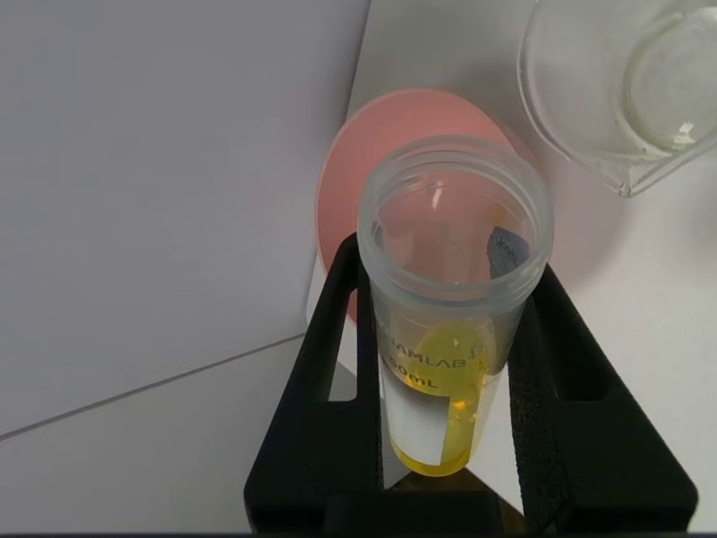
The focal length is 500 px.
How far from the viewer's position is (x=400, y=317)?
99 millimetres

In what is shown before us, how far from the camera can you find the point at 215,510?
0.50m

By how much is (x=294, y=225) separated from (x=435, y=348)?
0.32 m

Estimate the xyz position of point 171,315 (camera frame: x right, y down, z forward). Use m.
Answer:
(-0.129, 0.032, 0.360)

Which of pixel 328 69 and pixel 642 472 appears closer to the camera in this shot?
pixel 642 472

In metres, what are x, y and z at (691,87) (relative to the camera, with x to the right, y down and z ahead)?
(0.160, -0.087, 0.228)

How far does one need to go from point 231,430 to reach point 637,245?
0.37 m

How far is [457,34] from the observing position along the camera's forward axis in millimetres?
313

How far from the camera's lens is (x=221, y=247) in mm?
364

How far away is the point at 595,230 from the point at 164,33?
10.11 inches

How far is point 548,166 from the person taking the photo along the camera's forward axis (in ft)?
0.95

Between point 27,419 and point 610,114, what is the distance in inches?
14.97

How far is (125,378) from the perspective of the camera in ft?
1.17

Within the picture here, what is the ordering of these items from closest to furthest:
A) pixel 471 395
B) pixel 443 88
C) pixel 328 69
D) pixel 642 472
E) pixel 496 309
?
1. pixel 642 472
2. pixel 496 309
3. pixel 471 395
4. pixel 443 88
5. pixel 328 69

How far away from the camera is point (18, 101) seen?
0.24 meters

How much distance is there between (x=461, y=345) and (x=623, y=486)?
0.04 metres

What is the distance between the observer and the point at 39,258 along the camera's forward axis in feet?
0.92

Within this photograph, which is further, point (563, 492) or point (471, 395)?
point (471, 395)

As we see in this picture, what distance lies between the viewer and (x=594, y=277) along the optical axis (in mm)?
279

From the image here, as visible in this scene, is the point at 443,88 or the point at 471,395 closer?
the point at 471,395

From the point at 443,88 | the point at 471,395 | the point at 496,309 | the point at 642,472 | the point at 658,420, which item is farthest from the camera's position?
the point at 443,88

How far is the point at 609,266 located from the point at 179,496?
1.308ft

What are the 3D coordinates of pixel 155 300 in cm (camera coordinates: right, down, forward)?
(-13.4, 2.1, 34.4)
